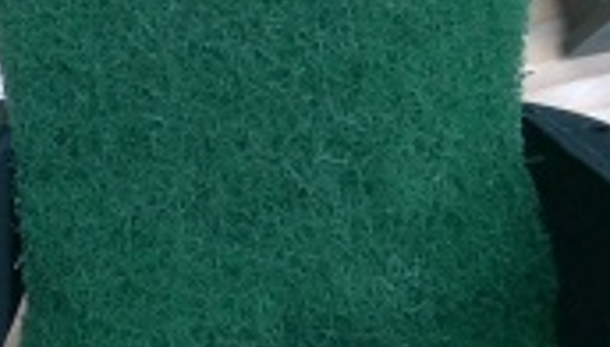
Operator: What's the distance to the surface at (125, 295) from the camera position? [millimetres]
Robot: 73
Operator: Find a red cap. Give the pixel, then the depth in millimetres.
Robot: Can't see any red cap.
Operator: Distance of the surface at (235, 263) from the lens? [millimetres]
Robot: 74
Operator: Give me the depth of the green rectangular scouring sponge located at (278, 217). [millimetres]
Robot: 75
